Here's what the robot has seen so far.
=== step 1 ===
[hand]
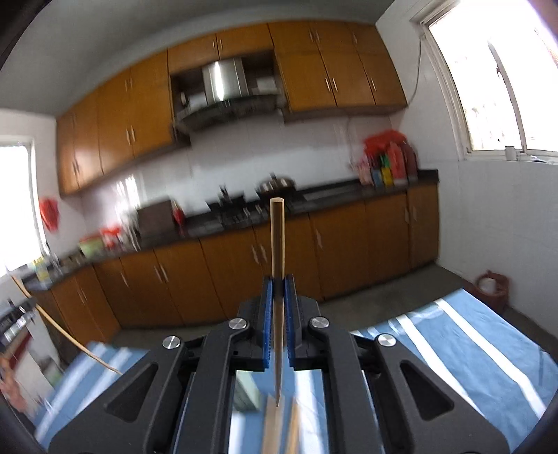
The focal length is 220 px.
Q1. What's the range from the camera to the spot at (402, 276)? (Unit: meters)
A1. Depth: 1.64 meters.

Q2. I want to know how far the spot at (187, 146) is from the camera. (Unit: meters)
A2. 1.77 meters.

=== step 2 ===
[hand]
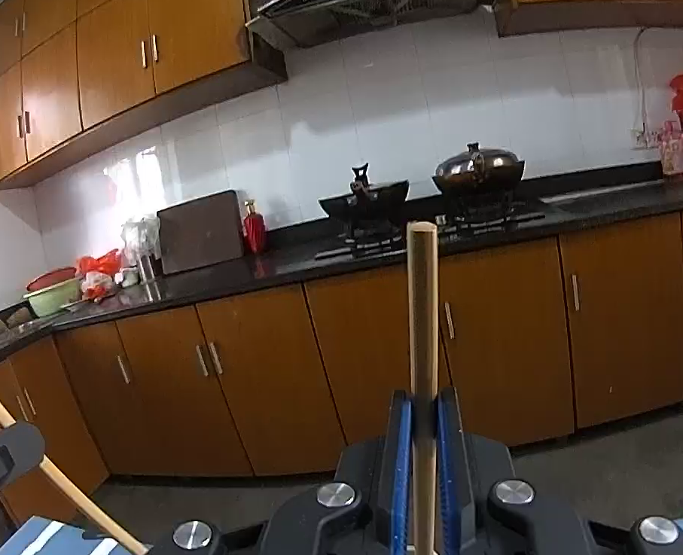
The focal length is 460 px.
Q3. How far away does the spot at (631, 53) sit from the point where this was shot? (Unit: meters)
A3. I'd estimate 1.53 meters.

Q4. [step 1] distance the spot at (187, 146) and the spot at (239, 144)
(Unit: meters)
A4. Close to 0.48 meters.

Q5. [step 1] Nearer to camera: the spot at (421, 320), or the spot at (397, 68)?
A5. Should be the spot at (421, 320).

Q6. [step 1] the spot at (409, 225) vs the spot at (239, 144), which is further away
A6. That would be the spot at (239, 144).

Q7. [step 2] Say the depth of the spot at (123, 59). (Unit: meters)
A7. Somewhere near 1.59 meters.

